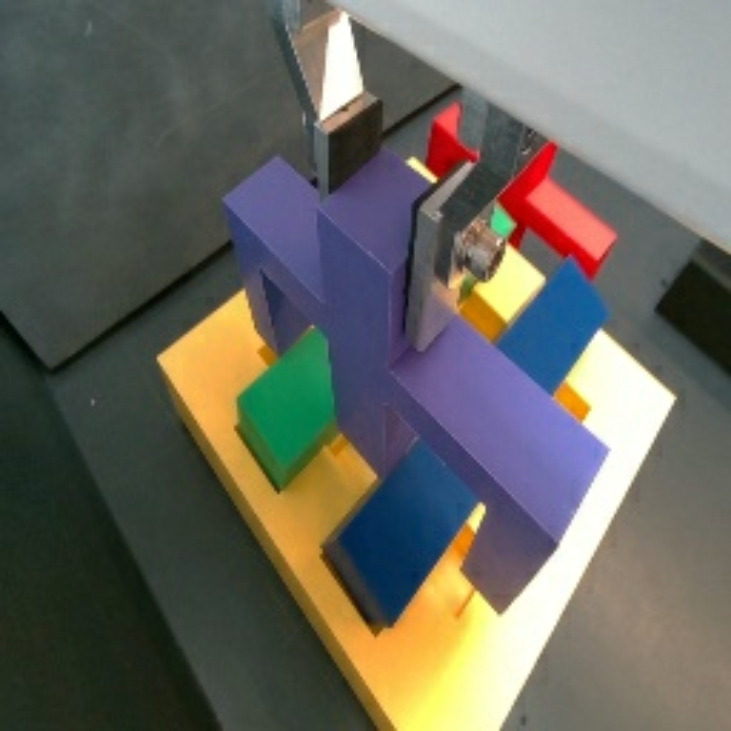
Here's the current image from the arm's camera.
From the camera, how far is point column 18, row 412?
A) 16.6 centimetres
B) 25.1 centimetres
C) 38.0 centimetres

B

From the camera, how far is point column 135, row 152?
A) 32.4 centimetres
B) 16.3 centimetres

A

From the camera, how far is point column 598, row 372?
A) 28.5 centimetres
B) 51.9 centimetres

A

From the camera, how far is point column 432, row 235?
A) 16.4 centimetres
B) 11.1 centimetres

B

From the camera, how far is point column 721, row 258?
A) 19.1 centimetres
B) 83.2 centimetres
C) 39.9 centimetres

C

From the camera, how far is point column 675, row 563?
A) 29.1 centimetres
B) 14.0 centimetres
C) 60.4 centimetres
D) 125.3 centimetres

A

